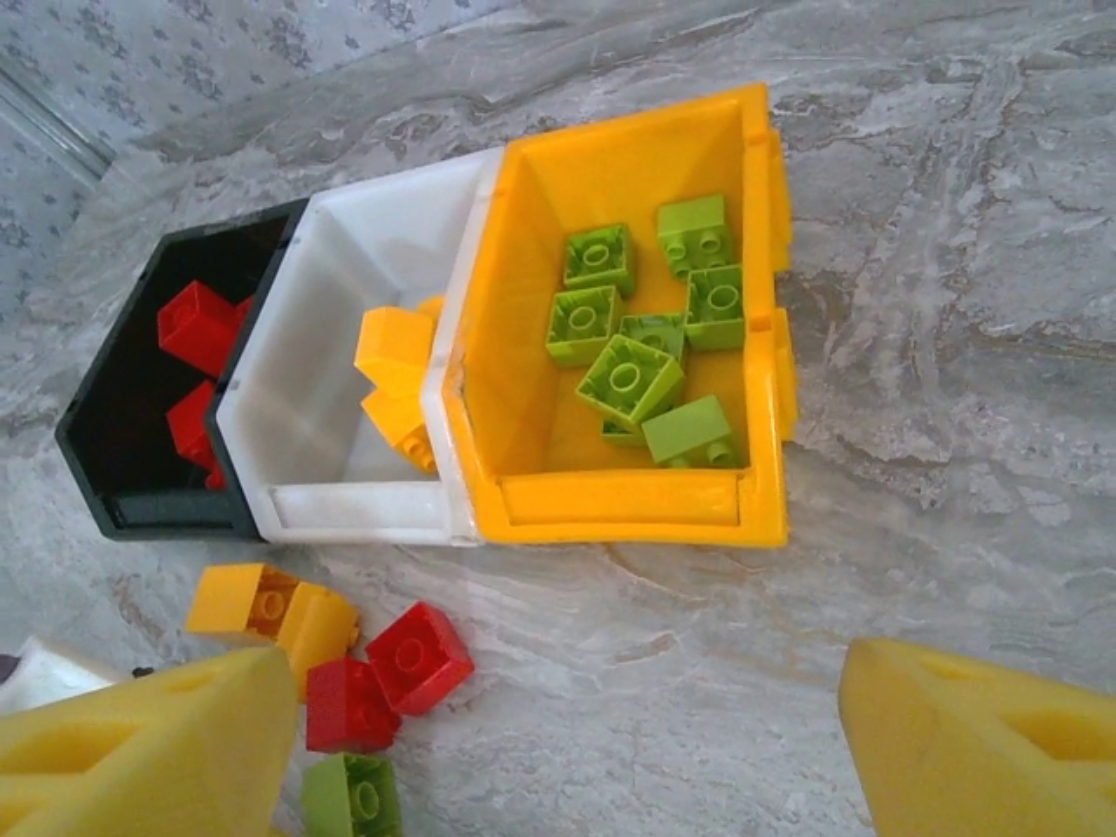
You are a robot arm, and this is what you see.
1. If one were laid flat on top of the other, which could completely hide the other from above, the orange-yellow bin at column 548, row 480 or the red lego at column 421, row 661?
The orange-yellow bin.
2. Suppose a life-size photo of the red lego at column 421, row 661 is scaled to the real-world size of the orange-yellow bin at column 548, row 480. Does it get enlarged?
Yes.
